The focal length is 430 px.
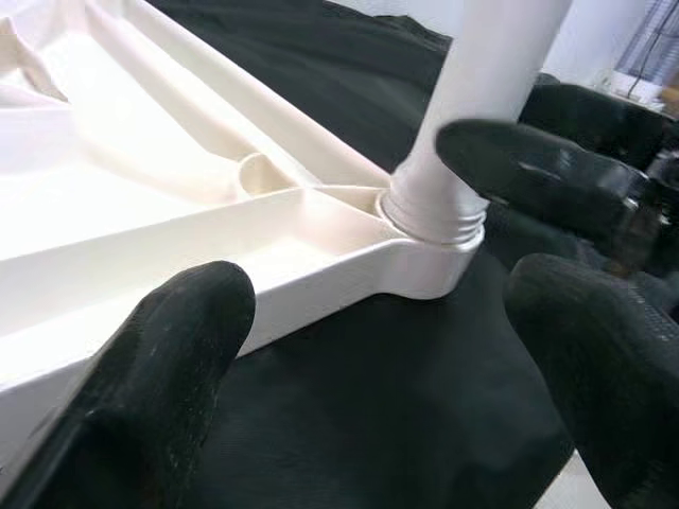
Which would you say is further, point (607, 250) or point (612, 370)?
point (607, 250)

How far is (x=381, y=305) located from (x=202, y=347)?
0.142 metres

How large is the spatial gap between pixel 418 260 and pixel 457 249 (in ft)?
0.063

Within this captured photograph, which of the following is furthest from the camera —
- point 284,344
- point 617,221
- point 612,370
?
point 284,344

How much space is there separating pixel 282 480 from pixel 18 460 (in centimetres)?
9.1

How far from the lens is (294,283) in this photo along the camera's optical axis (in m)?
0.149

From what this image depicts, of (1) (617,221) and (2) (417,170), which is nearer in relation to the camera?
(1) (617,221)

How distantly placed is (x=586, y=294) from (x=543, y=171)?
0.075 meters

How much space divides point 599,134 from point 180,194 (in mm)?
193

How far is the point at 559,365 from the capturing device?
8.0cm

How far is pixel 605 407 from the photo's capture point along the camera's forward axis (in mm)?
67

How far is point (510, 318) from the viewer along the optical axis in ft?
0.324

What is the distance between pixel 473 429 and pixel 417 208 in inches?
3.71

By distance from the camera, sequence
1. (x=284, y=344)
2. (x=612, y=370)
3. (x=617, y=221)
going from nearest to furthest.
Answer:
(x=612, y=370)
(x=617, y=221)
(x=284, y=344)

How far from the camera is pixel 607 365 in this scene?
0.067 meters

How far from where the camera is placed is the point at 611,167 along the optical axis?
0.133 m

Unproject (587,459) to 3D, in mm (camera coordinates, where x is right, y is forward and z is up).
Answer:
(40, 70, -34)

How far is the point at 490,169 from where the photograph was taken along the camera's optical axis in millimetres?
155

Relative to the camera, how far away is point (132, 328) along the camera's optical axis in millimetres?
65

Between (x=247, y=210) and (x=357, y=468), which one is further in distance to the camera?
(x=247, y=210)

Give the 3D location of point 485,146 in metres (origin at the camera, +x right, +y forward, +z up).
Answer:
(0.051, 0.155, 0.039)

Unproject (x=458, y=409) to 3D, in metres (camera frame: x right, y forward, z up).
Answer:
(0.045, 0.166, -0.060)

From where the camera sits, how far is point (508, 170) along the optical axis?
0.148 meters
